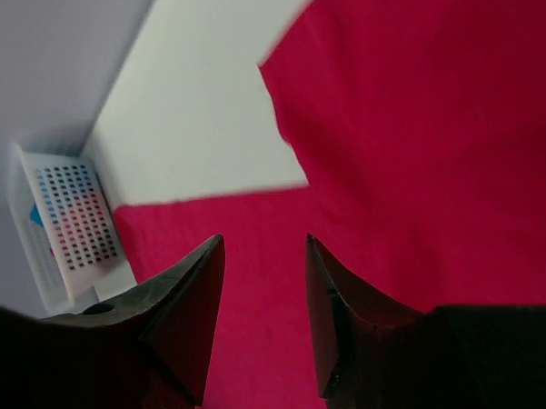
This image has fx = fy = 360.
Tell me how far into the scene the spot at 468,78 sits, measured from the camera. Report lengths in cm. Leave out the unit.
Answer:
16
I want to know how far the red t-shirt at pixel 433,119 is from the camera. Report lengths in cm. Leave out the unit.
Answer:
18
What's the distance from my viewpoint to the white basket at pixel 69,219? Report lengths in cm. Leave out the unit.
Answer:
54
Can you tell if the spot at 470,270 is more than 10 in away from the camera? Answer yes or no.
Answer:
no
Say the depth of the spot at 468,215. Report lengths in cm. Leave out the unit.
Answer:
18
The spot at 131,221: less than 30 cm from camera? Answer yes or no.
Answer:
no
